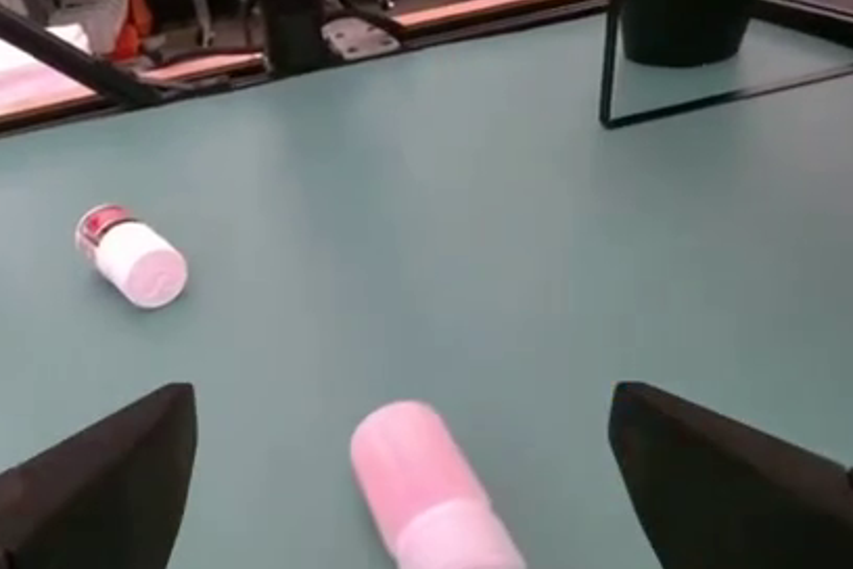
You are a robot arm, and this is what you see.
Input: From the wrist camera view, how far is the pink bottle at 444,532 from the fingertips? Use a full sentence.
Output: Measured from the fingertips, the pink bottle at 444,532 is 0.088 meters away.
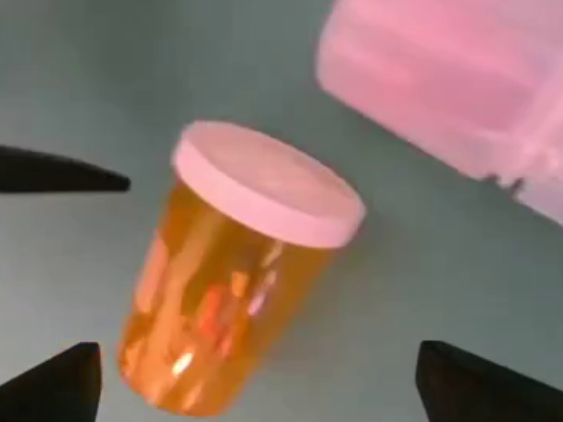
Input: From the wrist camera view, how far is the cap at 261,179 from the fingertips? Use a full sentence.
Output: Measured from the fingertips, the cap at 261,179 is 0.038 meters away.
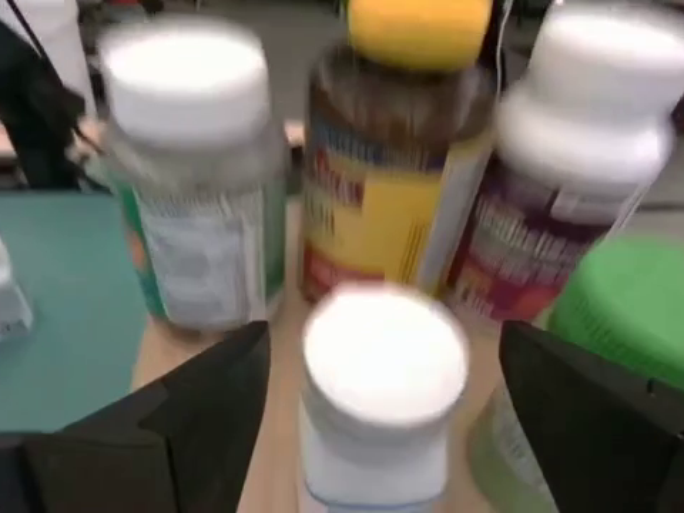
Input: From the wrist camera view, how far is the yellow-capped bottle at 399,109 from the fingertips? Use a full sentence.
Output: Measured from the fingertips, the yellow-capped bottle at 399,109 is 0.078 meters away.
